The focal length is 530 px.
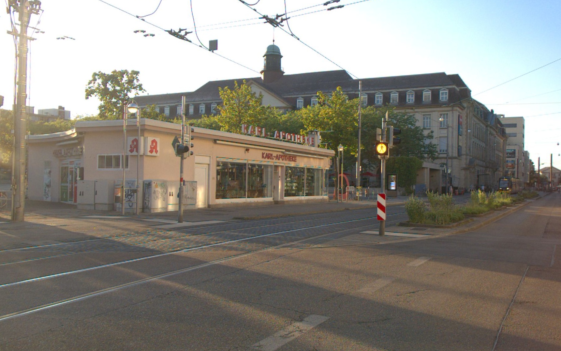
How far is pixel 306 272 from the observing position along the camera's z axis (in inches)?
330

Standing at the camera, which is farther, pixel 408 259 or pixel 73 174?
pixel 73 174

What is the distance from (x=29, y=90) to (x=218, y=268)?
43.1 feet

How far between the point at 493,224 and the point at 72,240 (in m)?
15.1

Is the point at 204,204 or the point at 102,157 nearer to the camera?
the point at 102,157

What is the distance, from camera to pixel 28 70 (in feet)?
60.6

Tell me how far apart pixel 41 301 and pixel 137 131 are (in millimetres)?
18789

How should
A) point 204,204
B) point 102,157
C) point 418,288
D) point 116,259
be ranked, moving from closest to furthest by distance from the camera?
1. point 418,288
2. point 116,259
3. point 102,157
4. point 204,204

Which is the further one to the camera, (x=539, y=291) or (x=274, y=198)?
(x=274, y=198)

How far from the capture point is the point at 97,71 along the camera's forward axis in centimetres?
4339

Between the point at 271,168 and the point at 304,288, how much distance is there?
91.3 ft

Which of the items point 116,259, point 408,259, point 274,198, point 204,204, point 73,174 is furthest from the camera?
point 274,198

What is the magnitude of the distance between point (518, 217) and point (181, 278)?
21.6 metres

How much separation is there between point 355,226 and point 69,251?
942cm

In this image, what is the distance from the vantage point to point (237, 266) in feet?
28.9

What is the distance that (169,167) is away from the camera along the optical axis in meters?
25.4

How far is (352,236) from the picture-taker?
45.5 ft

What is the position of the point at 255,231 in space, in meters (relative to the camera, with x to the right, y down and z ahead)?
(-0.74, 1.53, 15.22)

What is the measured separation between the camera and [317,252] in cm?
1069

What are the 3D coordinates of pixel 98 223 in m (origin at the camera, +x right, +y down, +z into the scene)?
(-5.70, 1.45, 16.60)

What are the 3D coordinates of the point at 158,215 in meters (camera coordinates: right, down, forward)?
(-4.76, 1.48, 20.68)

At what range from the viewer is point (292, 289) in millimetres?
6996

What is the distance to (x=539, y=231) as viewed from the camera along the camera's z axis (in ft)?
58.5
